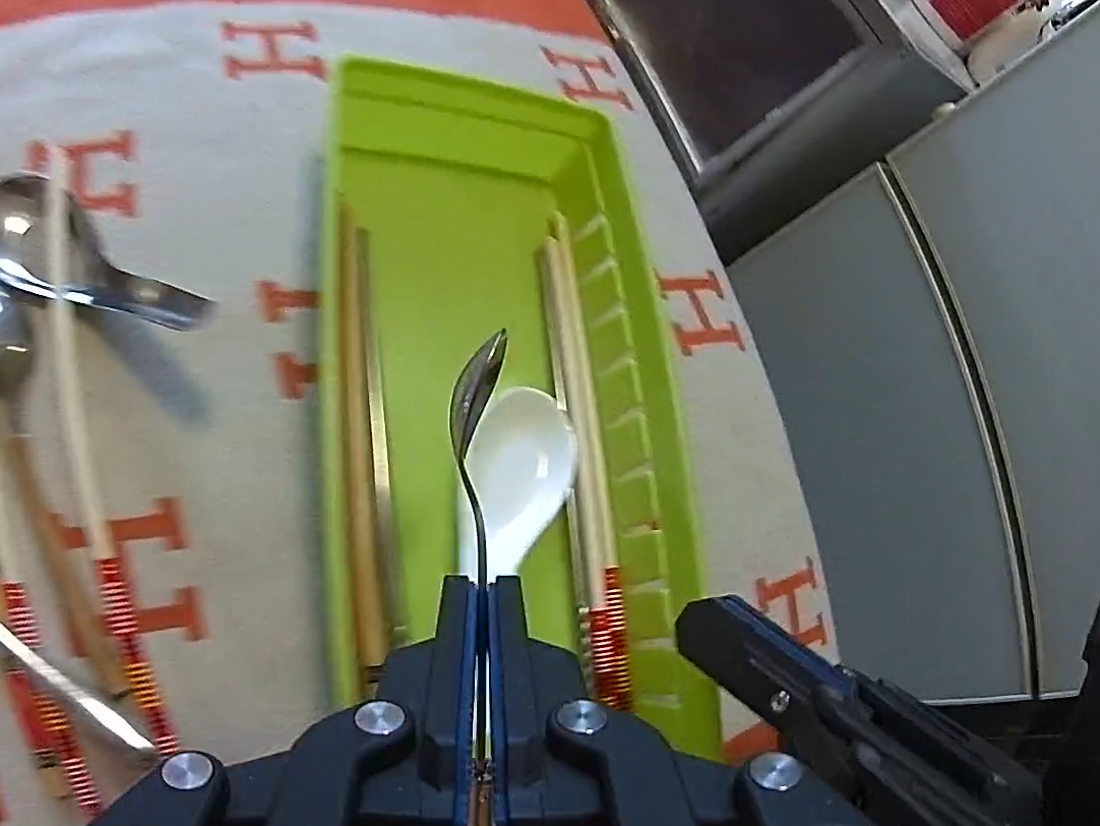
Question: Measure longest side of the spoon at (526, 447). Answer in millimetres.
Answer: 54 mm

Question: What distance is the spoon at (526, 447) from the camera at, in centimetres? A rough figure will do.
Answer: 22 cm

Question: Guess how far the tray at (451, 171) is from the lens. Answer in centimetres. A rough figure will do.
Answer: 25 cm

